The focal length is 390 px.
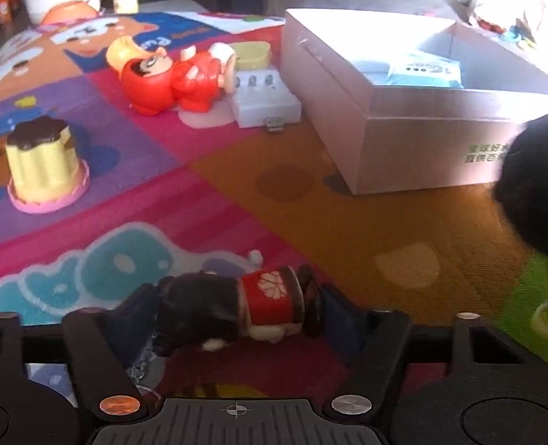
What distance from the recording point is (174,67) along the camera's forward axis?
26.7cm

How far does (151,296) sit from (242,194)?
113mm

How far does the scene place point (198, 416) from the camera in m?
0.06

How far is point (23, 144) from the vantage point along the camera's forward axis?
0.18 metres

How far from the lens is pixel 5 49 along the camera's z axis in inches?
19.48

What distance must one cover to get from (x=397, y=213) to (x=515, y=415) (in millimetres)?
168

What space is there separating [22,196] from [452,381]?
0.23 meters

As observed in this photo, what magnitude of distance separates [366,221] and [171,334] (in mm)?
126

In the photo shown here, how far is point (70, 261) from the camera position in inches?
6.91

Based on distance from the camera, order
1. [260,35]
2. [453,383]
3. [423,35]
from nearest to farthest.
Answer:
[453,383] < [423,35] < [260,35]

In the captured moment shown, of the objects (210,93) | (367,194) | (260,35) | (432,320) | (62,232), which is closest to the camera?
(432,320)

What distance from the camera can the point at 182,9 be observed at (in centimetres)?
108.4

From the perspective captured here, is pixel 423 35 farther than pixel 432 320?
Yes

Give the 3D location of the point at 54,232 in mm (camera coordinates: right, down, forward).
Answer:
(-118, 7, 189)

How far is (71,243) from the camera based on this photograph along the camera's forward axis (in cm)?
18.5

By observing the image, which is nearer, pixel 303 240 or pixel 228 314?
pixel 228 314

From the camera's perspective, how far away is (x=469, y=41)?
323mm

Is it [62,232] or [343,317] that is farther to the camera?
[62,232]

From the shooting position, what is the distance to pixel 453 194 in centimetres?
22.9

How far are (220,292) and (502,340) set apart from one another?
87 mm

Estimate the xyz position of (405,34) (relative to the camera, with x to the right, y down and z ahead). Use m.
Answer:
(0.133, -0.180, 0.339)

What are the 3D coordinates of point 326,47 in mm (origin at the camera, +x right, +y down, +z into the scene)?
(36, -111, 233)

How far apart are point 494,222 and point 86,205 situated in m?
0.24
